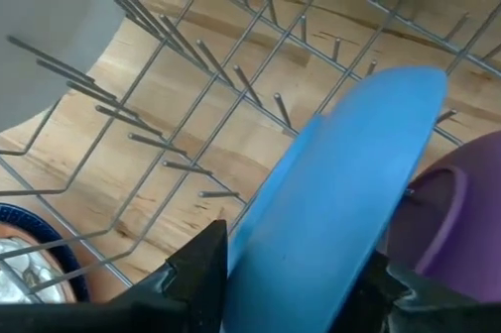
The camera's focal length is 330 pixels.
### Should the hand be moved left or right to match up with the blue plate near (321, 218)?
right

